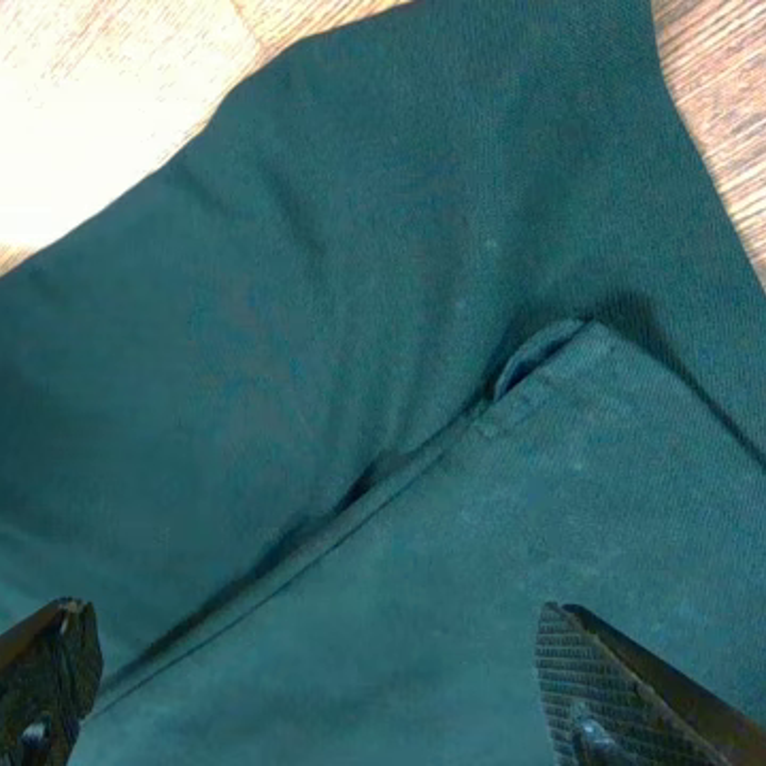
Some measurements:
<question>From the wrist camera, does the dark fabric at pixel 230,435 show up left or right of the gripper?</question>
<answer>To bring the tool in line with the dark fabric at pixel 230,435, nudge it left.</answer>
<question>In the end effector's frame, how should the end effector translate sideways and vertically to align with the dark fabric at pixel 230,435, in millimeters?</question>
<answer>To line the gripper up with the dark fabric at pixel 230,435 in its own frame, it should move 35 millimeters to the left and 62 millimeters down.</answer>
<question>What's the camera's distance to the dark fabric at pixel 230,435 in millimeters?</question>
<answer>Relative to the camera, the dark fabric at pixel 230,435 sits at a depth of 274 millimeters.</answer>
